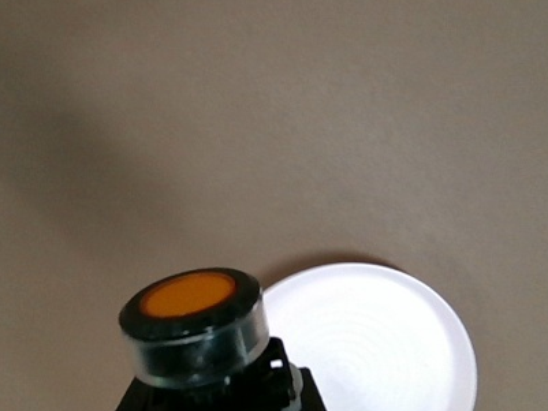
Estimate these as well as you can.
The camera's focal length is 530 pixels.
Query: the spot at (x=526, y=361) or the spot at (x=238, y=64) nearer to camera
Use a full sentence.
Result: Between the spot at (x=526, y=361) and the spot at (x=238, y=64), the lens is nearest to the spot at (x=238, y=64).
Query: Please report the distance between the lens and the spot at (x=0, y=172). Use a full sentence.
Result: The camera sees the spot at (x=0, y=172) at a depth of 332 millimeters.
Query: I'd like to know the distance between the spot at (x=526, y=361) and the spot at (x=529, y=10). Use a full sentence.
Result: The real-world distance between the spot at (x=526, y=361) and the spot at (x=529, y=10) is approximately 249 millimeters.
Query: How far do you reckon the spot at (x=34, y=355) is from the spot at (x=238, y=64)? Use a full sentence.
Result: Between the spot at (x=34, y=355) and the spot at (x=238, y=64), the distance is 239 millimeters.
